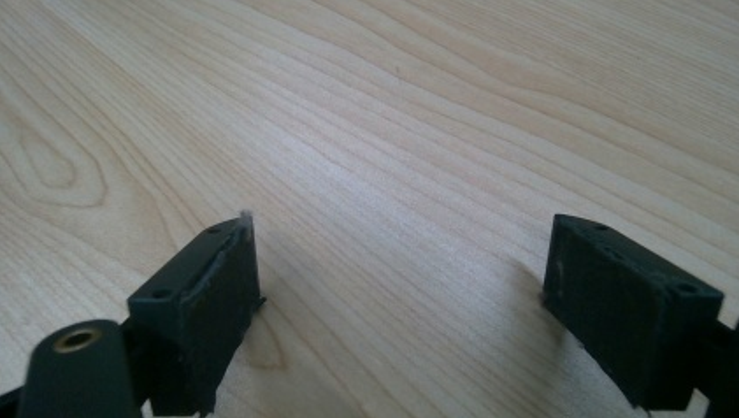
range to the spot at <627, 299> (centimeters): 7
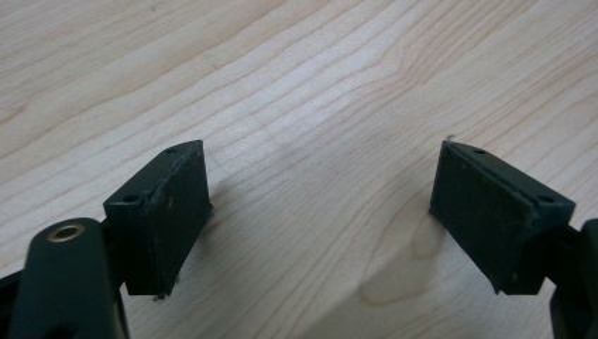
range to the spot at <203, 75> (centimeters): 13
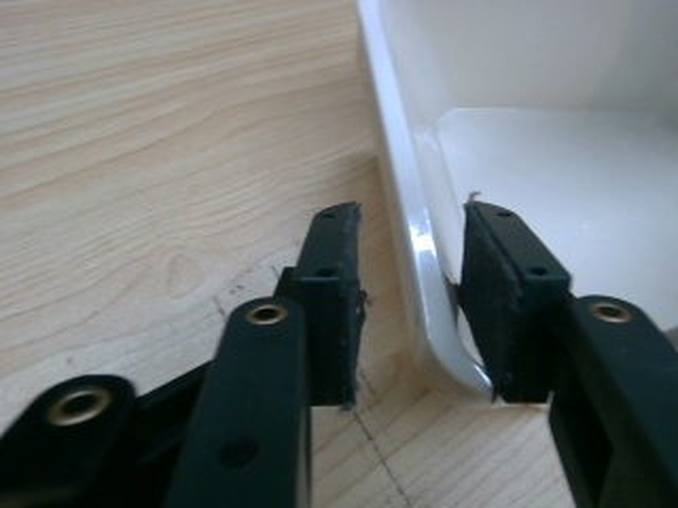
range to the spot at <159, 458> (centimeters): 7
